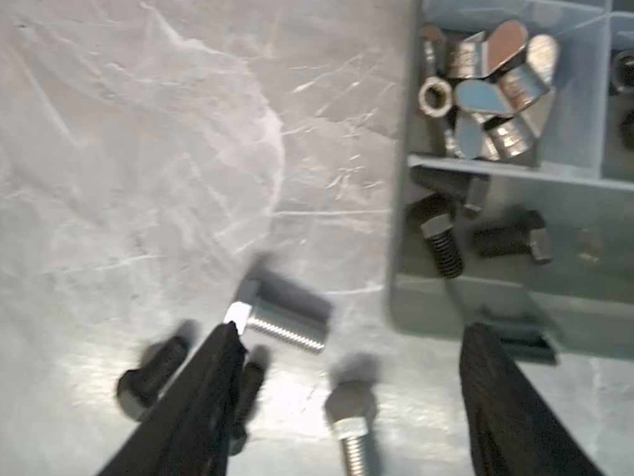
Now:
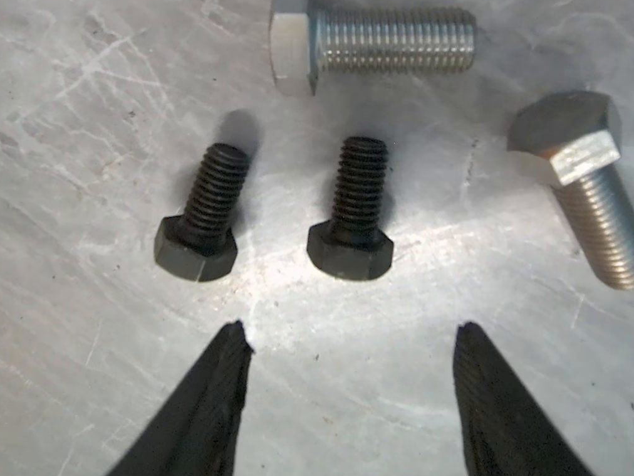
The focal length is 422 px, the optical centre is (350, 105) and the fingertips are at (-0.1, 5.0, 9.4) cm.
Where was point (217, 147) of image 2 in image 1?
[176, 340]
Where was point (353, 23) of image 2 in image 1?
[273, 312]
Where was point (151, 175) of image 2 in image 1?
[128, 336]
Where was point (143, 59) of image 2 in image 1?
[156, 270]
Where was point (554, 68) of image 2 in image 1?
[362, 366]
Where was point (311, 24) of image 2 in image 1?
[252, 307]
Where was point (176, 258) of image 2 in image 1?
[128, 401]
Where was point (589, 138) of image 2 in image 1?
[356, 418]
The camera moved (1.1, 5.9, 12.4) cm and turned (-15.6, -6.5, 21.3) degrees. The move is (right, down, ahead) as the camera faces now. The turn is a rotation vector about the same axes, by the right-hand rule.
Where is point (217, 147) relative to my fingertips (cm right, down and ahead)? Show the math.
In image 1: (176, 340)
Lens distortion: small, but non-square pixels can throw off triangulation
Depth by eye ≈ 12.0 cm
Right of the camera = (x - centre x) * depth / focal length = (217 - 350) * 12.0 / 422 = -3.8 cm
Down from the camera = (y - centre y) * depth / focal length = (147 - 105) * 12.0 / 422 = 1.2 cm
Offset = (right, down, depth) - fingertips = (-3.8, 1.2, 12.0) - (-0.1, 5.0, 9.4) = (-3.7, -3.8, 2.6) cm
Between the fingers? no
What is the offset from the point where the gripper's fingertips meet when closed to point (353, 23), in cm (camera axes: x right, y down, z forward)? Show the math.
In image 1: (273, 312)
Lens distortion: small, but non-square pixels can throw off triangulation
Depth by eye ≈ 10.3 cm
Right of the camera = (x - centre x) * depth / focal length = (353 - 350) * 10.3 / 422 = 0.1 cm
Down from the camera = (y - centre y) * depth / focal length = (23 - 105) * 10.3 / 422 = -2.0 cm
Offset = (right, down, depth) - fingertips = (0.1, -2.0, 10.3) - (-0.1, 5.0, 9.4) = (0.2, -7.0, 0.9) cm
Between the fingers? no
